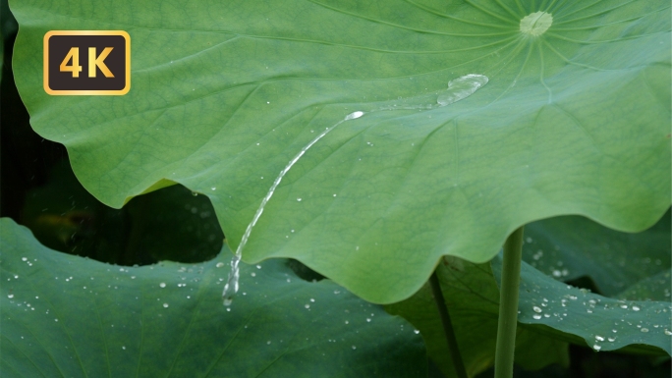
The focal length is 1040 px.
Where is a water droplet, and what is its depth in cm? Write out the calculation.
Position in the image: (461, 88)
Edge pixels: (436, 101), (484, 76)
Size in the image = sqrt((484 - 436)^2 + (101 - 76)^2) = 54 px
Physical size: about 2.6 cm
Distance = focal length * physical size / size in the image = 1040 * 2.6 / 54 = 50.1 cm
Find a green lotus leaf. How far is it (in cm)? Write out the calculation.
Position in the image: (591, 313)
Edge pixels: (497, 280), (670, 339)
Size in the image = sqrt((670 - 497)^2 + (339 - 280)^2) = 183 px
Physical size: about 9.5 cm
Distance = focal length * physical size / size in the image = 1040 * 9.5 / 183 = 54.0 cm
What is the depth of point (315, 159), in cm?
45.8
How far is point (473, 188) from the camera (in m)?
0.421
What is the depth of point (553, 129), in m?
0.429
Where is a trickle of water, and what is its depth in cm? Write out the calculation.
Position in the image: (444, 99)
Edge pixels: (222, 292), (476, 74)
Size in the image = sqrt((476 - 222)^2 + (292 - 74)^2) = 335 px
Physical size: about 16.0 cm
Distance = focal length * physical size / size in the image = 1040 * 16.0 / 335 = 49.7 cm
